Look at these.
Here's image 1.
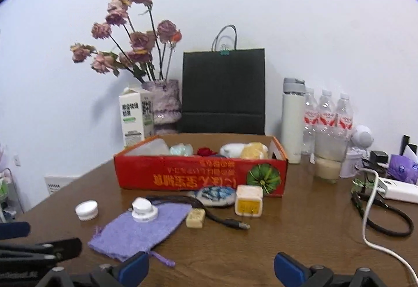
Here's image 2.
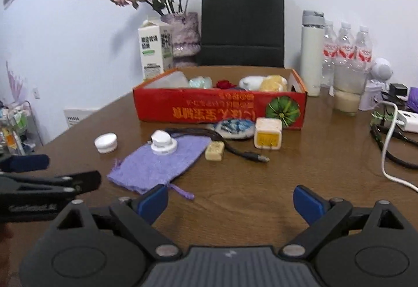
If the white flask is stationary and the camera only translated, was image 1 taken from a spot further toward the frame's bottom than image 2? No
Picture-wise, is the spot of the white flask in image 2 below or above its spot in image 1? Above
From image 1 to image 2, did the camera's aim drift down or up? Down
